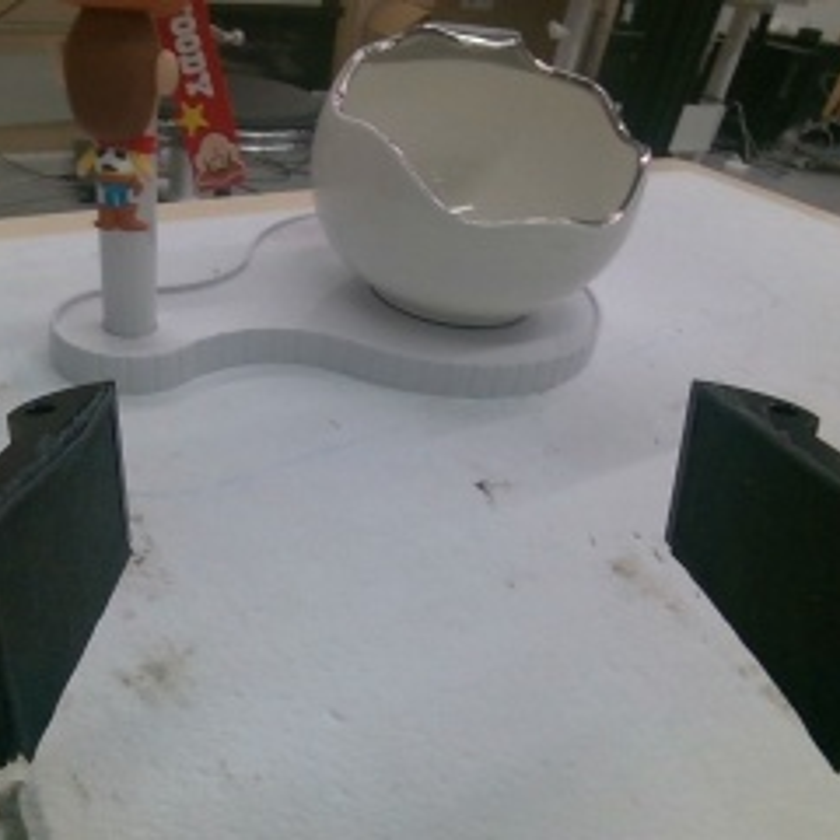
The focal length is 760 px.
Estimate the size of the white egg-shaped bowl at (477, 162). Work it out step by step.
Actual size ≈ 12.6 cm
Opposite edges: (331, 93), (604, 263)
Size in the image = √((604 − 331)² + (263 − 93)²) = 322 px
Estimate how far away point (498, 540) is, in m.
0.235
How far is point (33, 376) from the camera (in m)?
0.277
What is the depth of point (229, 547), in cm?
21.7
